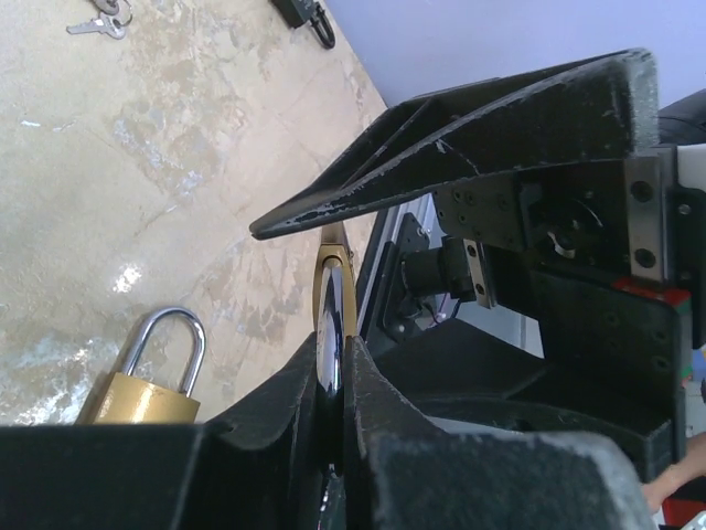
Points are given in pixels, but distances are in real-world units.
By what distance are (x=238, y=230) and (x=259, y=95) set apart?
151 mm

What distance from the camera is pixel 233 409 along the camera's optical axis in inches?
3.22

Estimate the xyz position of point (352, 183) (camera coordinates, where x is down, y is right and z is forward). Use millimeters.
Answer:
(-27, -2, 139)

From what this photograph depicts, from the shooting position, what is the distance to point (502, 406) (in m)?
0.153

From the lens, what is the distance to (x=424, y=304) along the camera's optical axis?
61.0 centimetres

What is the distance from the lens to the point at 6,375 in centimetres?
23.1

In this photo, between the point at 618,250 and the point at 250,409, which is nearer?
the point at 250,409

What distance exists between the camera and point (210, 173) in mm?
367

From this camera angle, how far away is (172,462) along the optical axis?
3.2 centimetres

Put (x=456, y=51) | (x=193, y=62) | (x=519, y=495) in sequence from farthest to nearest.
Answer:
(x=456, y=51) → (x=193, y=62) → (x=519, y=495)

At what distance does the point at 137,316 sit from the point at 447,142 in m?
0.258

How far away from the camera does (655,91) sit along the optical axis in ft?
0.312

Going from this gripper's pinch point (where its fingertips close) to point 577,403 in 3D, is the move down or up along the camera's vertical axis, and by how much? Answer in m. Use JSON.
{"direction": "down", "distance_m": 0.021}

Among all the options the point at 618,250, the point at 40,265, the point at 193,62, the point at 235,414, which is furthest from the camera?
the point at 193,62

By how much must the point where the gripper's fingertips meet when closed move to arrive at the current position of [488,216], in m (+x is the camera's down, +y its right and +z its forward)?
(-0.044, 0.057, 0.017)

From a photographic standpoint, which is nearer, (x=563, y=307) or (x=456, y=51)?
(x=563, y=307)

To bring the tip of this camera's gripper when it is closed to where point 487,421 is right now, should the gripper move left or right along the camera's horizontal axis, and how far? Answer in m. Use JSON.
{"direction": "right", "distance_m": 0.055}

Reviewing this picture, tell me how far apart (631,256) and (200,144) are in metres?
0.336

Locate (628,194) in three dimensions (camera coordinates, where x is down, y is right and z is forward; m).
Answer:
(-0.021, 0.077, 0.121)

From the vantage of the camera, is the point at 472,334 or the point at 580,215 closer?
the point at 580,215

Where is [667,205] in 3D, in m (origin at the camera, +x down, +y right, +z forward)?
(-0.017, 0.083, 0.115)

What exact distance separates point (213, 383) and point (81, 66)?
0.802 feet

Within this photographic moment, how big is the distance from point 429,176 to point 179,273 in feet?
0.845

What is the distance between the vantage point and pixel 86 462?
32 mm

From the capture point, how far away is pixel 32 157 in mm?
259

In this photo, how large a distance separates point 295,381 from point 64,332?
0.231m

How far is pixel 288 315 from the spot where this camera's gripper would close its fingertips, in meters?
0.277
